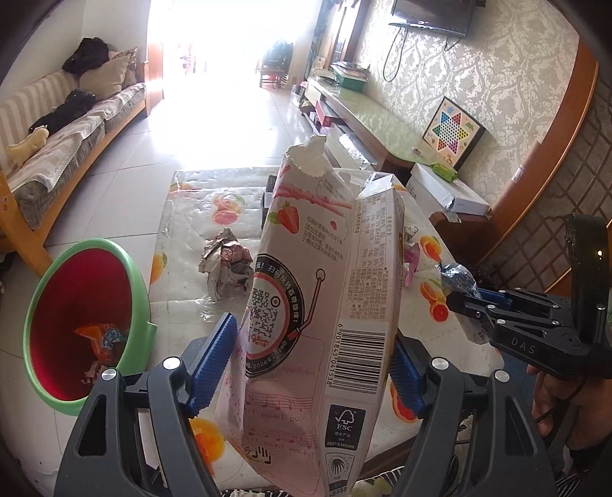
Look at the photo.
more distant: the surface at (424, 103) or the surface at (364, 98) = The surface at (364, 98).
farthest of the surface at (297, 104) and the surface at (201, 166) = The surface at (297, 104).
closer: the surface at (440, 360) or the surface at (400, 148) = The surface at (440, 360).
